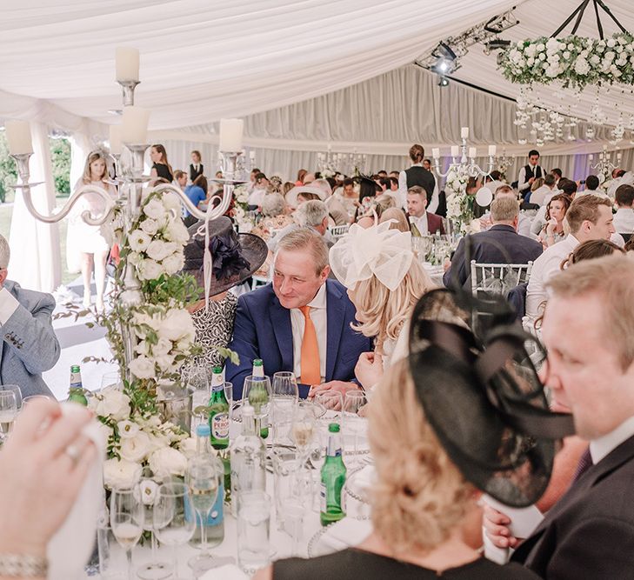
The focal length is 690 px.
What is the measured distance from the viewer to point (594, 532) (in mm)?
1161

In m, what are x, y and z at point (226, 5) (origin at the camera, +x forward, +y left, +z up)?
(4.33, 0.57, 1.78)

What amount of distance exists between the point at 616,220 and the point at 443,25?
2.64 metres

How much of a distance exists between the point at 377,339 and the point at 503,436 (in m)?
1.66

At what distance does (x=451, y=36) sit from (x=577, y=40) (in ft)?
16.7

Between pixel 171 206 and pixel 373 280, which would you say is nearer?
pixel 171 206

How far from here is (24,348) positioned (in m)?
2.63

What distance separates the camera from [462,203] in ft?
20.9

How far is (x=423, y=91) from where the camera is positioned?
50.2ft

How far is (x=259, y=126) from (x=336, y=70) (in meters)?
7.85

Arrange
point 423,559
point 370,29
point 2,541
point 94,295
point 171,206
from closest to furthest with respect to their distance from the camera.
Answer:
point 2,541 → point 423,559 → point 171,206 → point 370,29 → point 94,295

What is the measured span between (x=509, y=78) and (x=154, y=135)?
9.00 m

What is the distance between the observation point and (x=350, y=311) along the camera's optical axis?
121 inches

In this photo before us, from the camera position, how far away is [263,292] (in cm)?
301

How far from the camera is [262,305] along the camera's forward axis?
2982mm

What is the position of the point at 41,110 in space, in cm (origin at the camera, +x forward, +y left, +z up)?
(713, 284, 185)

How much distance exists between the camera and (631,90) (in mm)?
8508

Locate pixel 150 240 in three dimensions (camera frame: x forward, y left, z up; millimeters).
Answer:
(1745, 419, 125)

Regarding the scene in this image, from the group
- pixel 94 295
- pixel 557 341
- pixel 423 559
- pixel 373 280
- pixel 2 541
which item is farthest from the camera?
pixel 94 295

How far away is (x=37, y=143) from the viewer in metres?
7.43

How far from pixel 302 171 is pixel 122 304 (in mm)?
10269

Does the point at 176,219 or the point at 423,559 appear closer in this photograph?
the point at 423,559
